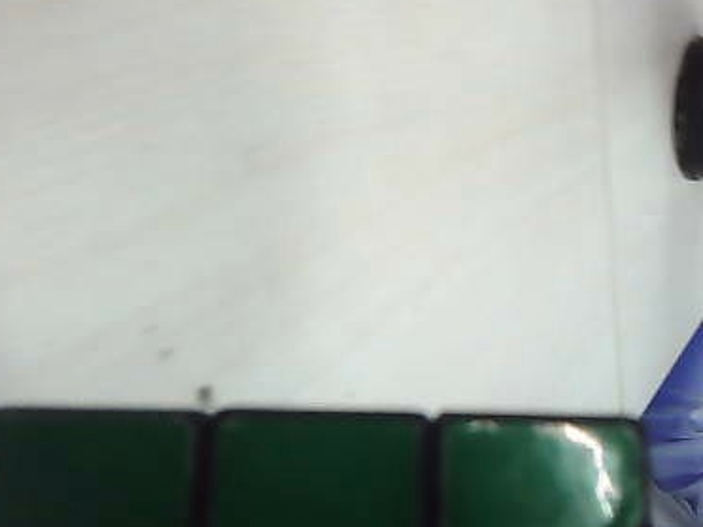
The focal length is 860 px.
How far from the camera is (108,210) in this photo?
0.512 ft

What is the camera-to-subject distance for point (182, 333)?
17.2 cm

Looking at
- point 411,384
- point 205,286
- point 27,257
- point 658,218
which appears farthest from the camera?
point 658,218

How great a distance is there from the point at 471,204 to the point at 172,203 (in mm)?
117

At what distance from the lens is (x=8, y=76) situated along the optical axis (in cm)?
13.9

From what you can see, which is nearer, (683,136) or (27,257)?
(27,257)

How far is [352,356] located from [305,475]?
0.14 m

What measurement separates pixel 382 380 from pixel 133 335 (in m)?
0.09

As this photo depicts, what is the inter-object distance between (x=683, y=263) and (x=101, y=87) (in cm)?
37.8

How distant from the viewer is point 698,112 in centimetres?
40.8

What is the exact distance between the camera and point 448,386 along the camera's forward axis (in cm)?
26.0

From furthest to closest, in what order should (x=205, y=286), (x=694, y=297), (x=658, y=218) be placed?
1. (x=694, y=297)
2. (x=658, y=218)
3. (x=205, y=286)

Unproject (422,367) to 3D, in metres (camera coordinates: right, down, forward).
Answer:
(0.020, 0.030, 0.247)

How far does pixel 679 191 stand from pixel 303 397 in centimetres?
30.2

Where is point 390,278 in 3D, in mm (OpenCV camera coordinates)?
(10, 4, 229)

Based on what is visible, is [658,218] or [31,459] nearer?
[31,459]

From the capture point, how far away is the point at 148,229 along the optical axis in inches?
6.43

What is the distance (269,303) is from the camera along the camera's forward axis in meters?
0.19

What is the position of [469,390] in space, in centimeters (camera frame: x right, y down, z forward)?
(3.8, 4.1, 27.2)

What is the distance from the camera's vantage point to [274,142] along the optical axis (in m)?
0.19

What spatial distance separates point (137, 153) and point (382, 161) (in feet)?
0.25

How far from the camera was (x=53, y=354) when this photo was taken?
15.0 centimetres

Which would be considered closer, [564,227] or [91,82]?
[91,82]
